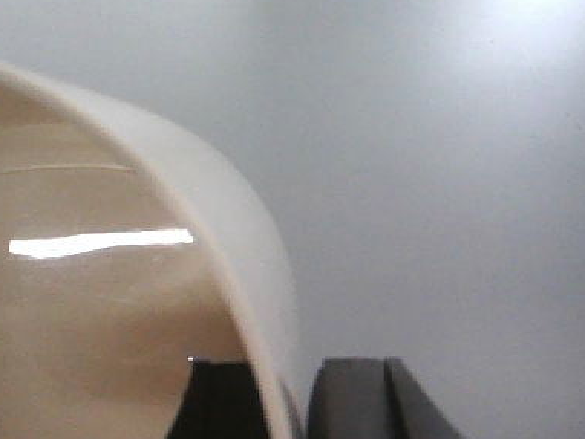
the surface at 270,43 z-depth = 135 cm.
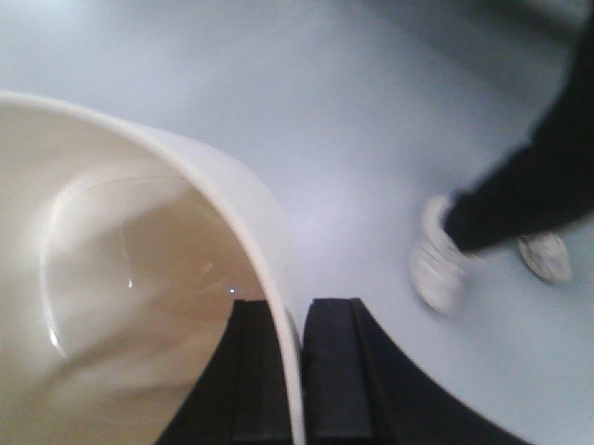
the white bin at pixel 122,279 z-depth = 21 cm.
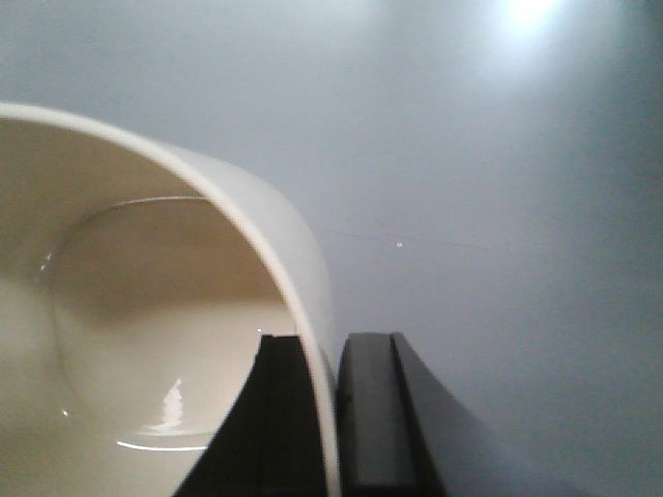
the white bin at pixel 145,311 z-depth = 17 cm.
